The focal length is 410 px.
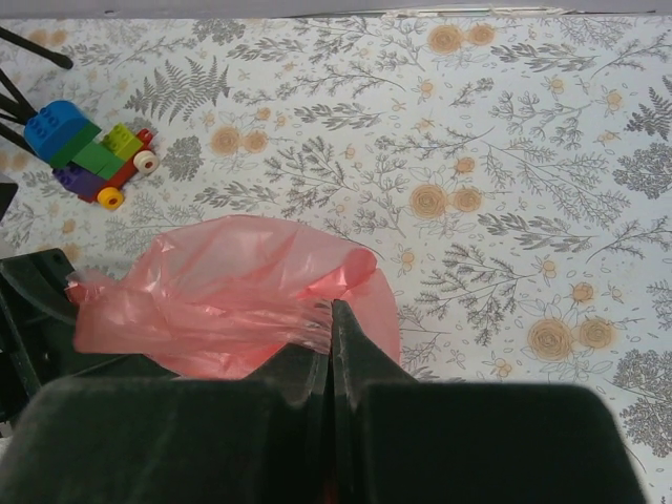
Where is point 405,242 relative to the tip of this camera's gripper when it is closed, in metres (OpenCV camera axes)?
(0.075, -0.035, 0.292)

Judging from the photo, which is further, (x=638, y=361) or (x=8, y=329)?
(x=638, y=361)

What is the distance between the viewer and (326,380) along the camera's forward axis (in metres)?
0.08

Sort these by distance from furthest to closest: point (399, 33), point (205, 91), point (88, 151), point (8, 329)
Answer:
1. point (205, 91)
2. point (399, 33)
3. point (88, 151)
4. point (8, 329)

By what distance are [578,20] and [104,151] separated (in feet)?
1.82

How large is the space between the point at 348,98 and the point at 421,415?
1.651 ft

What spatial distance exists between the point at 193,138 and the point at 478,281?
0.39m

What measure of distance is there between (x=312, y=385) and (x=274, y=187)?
0.43 meters

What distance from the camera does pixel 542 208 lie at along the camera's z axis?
41.9 cm

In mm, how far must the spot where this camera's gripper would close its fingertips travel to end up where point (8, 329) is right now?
203

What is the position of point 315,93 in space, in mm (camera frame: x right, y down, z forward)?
(-26, -199, 504)

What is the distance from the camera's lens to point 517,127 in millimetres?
443

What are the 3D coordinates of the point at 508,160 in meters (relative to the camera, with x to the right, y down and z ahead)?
(0.183, -0.103, 0.437)

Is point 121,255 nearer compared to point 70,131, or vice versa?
point 70,131

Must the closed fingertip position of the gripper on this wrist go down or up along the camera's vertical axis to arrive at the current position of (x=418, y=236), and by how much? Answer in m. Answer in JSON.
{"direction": "up", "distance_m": 0.040}

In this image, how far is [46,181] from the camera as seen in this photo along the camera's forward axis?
0.56 metres

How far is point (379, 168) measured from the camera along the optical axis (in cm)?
46.5

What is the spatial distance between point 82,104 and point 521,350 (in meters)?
0.65

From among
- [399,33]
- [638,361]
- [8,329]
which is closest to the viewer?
[8,329]

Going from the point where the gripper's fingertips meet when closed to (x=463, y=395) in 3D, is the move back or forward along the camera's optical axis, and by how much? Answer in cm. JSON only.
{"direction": "back", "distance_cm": 11.6}

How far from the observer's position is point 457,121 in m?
0.46

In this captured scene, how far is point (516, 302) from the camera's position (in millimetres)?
405

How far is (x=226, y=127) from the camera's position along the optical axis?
52.0 cm

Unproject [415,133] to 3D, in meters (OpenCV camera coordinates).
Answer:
(0.089, -0.139, 0.466)

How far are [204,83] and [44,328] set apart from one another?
1.325 ft

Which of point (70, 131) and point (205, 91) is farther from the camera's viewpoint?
point (205, 91)

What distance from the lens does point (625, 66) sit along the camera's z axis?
0.43 meters
